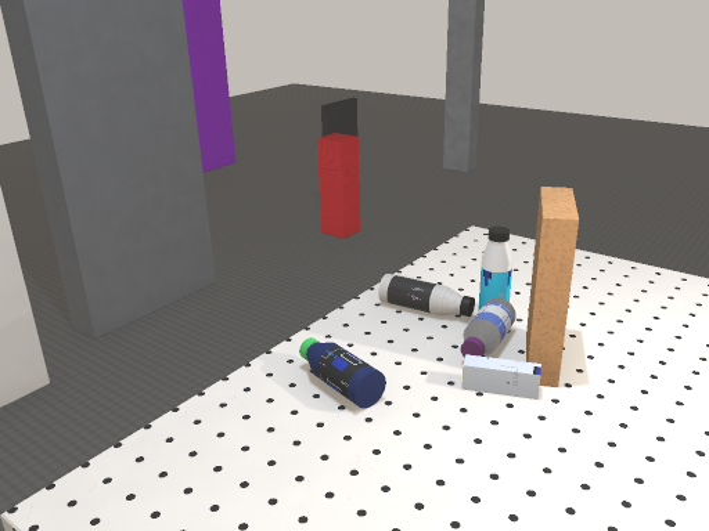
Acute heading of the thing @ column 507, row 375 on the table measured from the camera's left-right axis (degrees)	16 degrees
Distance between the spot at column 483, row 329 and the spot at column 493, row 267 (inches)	4.3 inches
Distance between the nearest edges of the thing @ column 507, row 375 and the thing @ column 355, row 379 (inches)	3.8 inches
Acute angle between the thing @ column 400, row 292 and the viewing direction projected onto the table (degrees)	60 degrees
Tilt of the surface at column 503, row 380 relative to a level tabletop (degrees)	90 degrees
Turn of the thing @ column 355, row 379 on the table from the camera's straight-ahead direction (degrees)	39 degrees
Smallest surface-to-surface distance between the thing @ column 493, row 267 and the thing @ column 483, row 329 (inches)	0.3 inches
